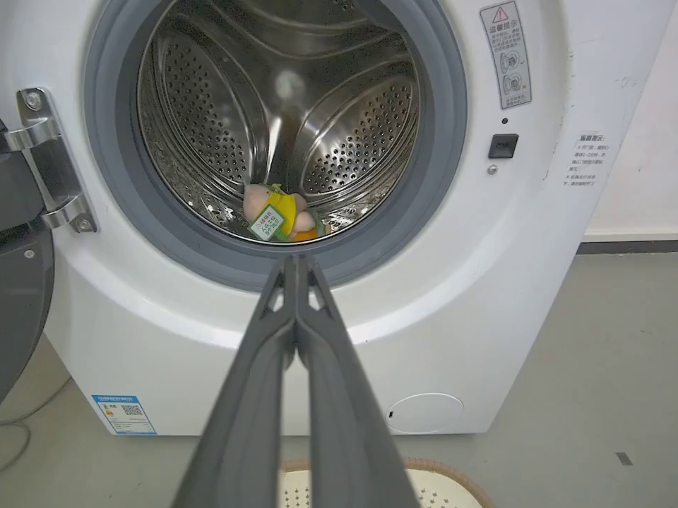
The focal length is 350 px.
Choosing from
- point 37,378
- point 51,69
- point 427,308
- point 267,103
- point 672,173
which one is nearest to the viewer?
point 51,69

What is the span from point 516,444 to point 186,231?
61.0 cm

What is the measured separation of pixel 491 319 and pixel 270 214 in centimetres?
31.9

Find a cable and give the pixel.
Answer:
(28, 439)

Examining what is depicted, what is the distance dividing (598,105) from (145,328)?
0.502 meters

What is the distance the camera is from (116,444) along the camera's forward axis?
54.7 cm

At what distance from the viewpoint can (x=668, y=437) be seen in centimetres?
60.1

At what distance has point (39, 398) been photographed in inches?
23.82

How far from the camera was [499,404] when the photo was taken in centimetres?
52.7

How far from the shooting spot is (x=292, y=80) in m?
0.495

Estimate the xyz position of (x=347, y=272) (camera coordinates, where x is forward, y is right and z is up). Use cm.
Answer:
(38.8, 0.8, -2.1)

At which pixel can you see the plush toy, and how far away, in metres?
(278, 216), 0.504 metres

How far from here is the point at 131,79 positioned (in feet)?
0.930

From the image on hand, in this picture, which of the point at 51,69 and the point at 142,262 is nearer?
the point at 51,69

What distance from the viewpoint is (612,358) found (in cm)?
74.1

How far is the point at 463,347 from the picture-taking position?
0.443m

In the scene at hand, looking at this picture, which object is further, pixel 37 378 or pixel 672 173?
pixel 672 173

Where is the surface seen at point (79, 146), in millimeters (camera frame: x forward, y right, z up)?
(290, -241, 100)

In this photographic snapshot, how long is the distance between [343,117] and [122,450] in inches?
25.77
